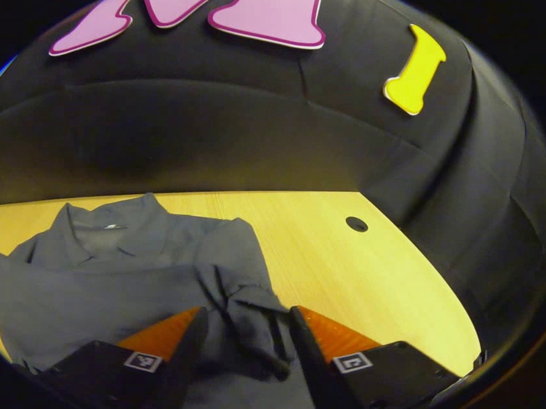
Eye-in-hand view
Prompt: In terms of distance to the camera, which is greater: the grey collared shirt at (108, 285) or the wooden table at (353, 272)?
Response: The wooden table

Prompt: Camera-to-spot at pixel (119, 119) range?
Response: 19.2 cm

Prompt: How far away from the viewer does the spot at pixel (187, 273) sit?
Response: 21.8 cm

